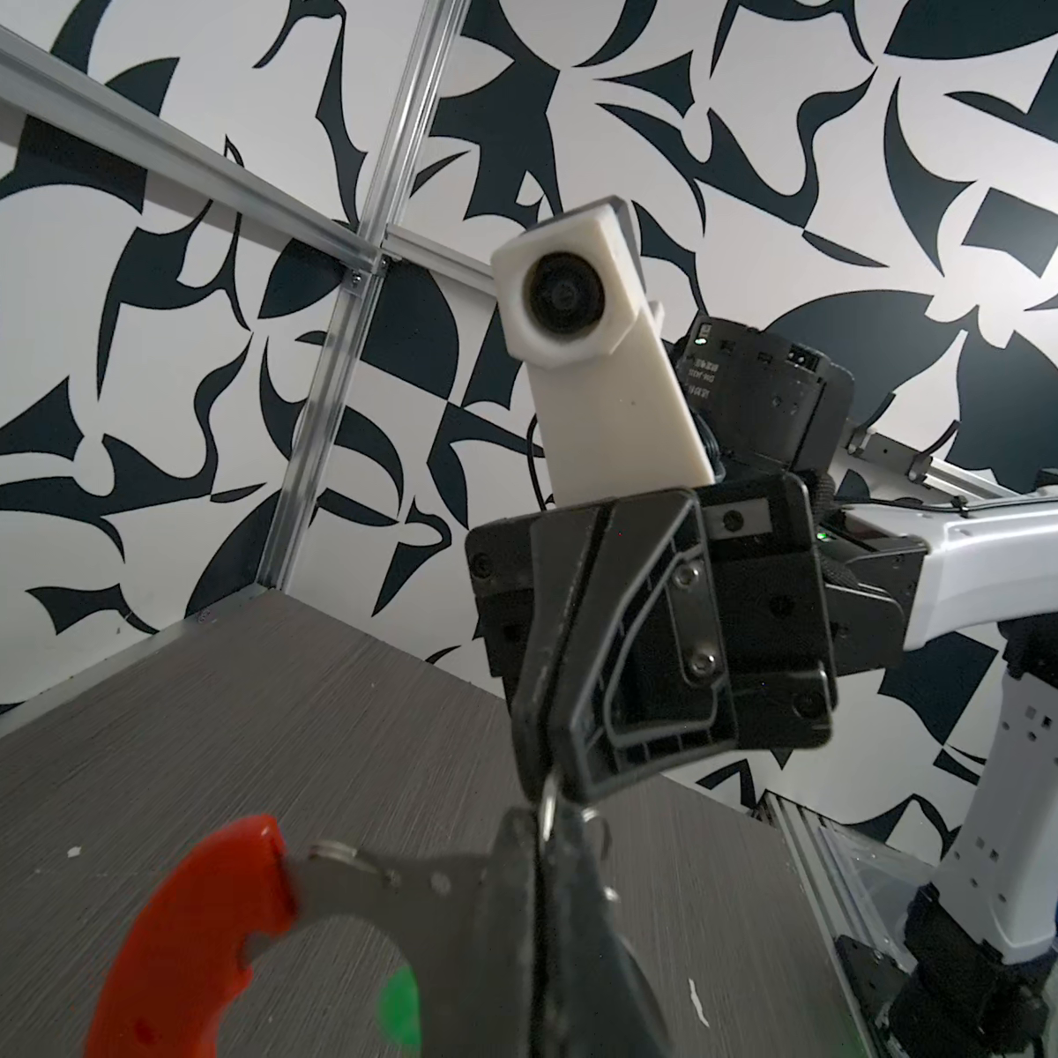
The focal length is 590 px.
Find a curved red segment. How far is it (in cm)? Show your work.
Pixel: (189, 905)
Opposite edges: (139, 913), (249, 979)
Apparent size = sqrt((249 - 139)^2 + (979 - 913)^2) = 128 px
Physical size: about 2.2 cm
Depth = focal length * physical size / apparent size = 590 * 2.2 / 128 = 10.1 cm
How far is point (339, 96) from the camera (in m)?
0.585
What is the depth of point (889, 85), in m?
0.632
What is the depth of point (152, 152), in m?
0.384
